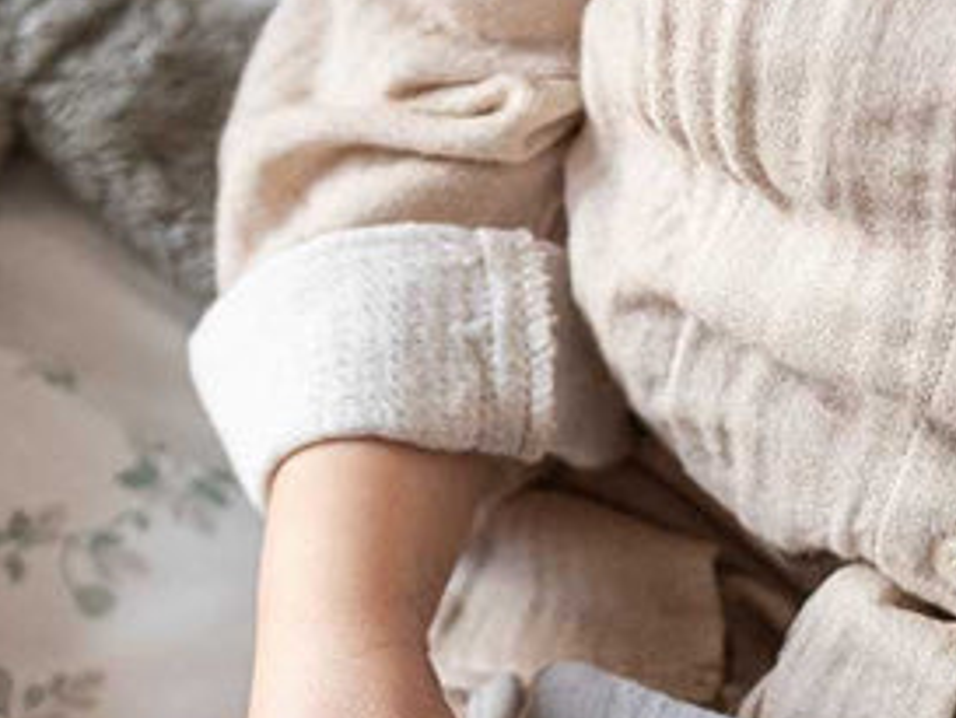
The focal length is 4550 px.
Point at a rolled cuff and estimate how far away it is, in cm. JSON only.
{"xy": [407, 351], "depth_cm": 96.2}
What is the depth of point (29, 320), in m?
1.143
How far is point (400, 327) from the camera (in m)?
0.963
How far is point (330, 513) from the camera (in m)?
0.960
